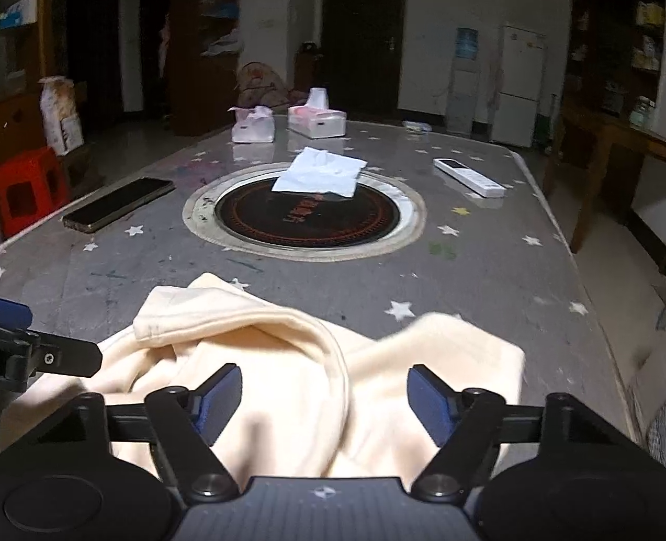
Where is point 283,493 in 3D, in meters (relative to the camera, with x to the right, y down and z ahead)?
(-0.008, 0.035, 0.054)

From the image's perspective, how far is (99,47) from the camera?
352.9 cm

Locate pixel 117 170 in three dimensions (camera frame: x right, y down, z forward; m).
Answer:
(-1.663, -0.782, 2.619)

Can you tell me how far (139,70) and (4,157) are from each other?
10.469ft

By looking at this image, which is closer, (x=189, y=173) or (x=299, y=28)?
(x=189, y=173)

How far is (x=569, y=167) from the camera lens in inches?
134.40

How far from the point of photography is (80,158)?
72.18 inches

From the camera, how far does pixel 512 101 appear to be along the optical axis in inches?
143.45

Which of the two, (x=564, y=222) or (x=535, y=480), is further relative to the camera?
(x=564, y=222)

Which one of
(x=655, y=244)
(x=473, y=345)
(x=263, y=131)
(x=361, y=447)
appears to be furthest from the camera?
(x=655, y=244)

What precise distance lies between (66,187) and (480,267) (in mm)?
2109

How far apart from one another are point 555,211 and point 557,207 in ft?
0.346

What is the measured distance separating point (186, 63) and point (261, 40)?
89.9 cm

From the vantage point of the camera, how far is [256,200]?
0.496m

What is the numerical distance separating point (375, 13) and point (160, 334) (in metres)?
4.860

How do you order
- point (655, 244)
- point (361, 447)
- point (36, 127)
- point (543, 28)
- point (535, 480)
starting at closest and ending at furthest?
point (535, 480) → point (361, 447) → point (36, 127) → point (655, 244) → point (543, 28)

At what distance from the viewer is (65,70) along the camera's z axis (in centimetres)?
321.1

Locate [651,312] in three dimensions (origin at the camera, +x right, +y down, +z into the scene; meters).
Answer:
(1.587, 0.197, 1.441)

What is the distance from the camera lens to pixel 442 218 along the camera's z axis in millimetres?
470

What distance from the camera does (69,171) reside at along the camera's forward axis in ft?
5.807

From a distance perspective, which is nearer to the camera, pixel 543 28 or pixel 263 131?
pixel 263 131

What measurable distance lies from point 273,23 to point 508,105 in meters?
2.673

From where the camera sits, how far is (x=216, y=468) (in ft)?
0.196
